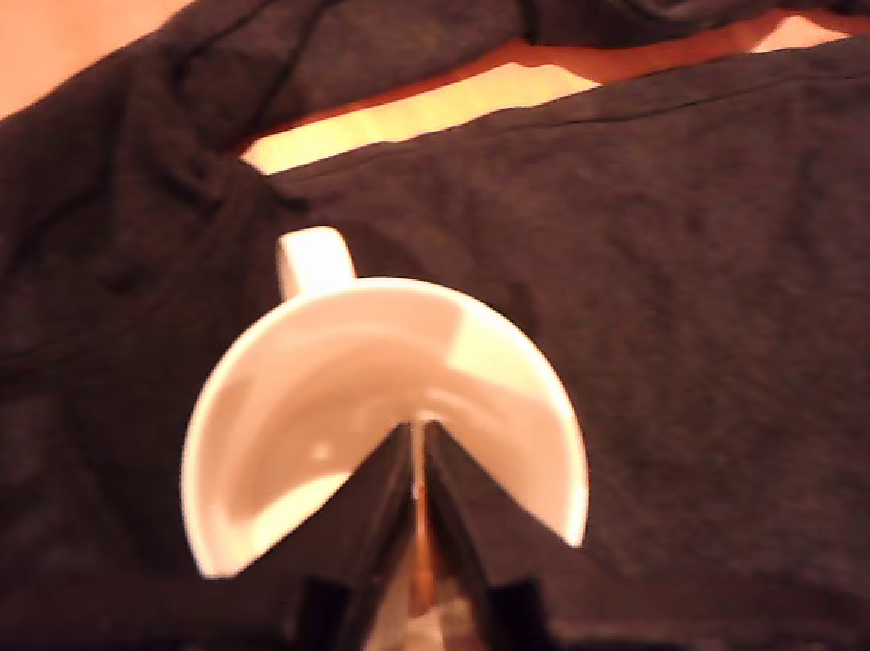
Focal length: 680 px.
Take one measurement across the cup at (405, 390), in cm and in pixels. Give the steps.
Real span ≈ 7.8 cm
Opposite edges: (195, 409), (558, 377)
Span in the image = sqrt((558 - 195)^2 + (409 - 377)^2) = 364 px
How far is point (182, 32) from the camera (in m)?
0.229
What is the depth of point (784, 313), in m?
0.253
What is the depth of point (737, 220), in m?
0.267
